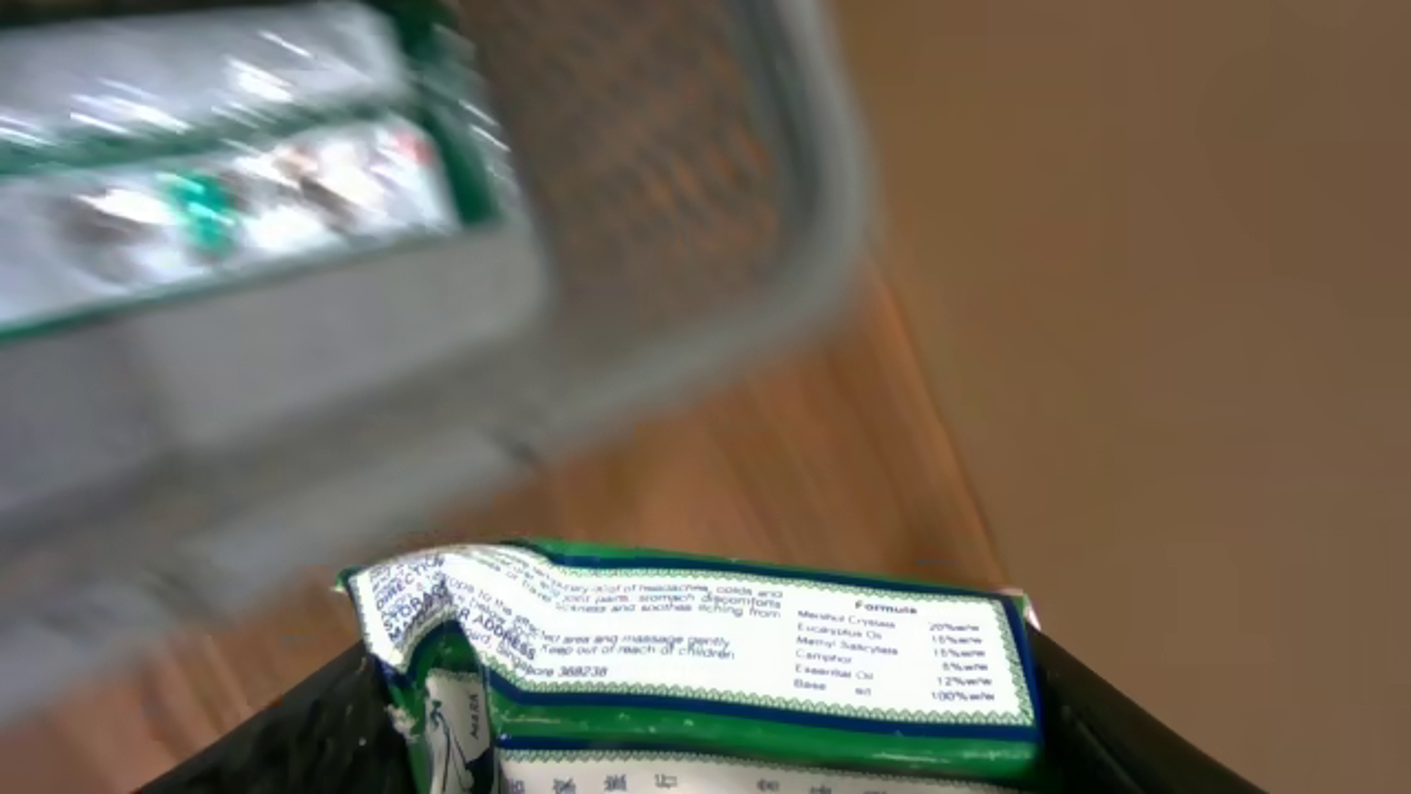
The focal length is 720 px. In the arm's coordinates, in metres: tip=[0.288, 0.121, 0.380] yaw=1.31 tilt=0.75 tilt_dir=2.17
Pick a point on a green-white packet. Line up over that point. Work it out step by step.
Green-white packet: pixel (580, 698)
Spot straight below the gripper: (701, 652)
Offset right in the picture ≈ -0.023 m
Offset up in the picture ≈ 0.002 m
Picture right, in the arm's axes = (cos(yaw), sin(yaw)) = (cos(1.31), sin(1.31)) = (0.258, 0.966)
Picture up, in the arm's axes = (-sin(yaw), cos(yaw)) = (-0.966, 0.258)
Move = offset right × picture right + offset up × picture up = -0.023 × (0.258, 0.966) + 0.002 × (-0.966, 0.258) = (-0.008, -0.022) m
New position = tip + move = (0.288, 0.121) + (-0.008, -0.022) = (0.280, 0.099) m
Length of the move = √((-0.008)² + (-0.022)²) = 0.023 m
Lined up before the move (within 0.02 m)? 0.023 ≥ 0.02, so no
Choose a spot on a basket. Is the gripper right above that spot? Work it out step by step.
Basket: pixel (252, 426)
Spot straight below the gripper: (701, 652)
Offset right in the picture ≈ -0.061 m
Offset up in the picture ≈ 0.042 m
Picture right, in the arm's axes = (cos(yaw), sin(yaw)) = (cos(1.31), sin(1.31)) = (0.258, 0.966)
Picture up, in the arm's axes = (-sin(yaw), cos(yaw)) = (-0.966, 0.258)
Move = offset right × picture right + offset up × picture up = -0.061 × (0.258, 0.966) + 0.042 × (-0.966, 0.258) = (-0.056, -0.048) m
New position = tip + move = (0.288, 0.121) + (-0.056, -0.048) = (0.232, 0.073) m
Length of the move = √((-0.056)² + (-0.048)²) = 0.074 m
Lined up (within 0.02 m)? 0.074 ≥ 0.02, so no
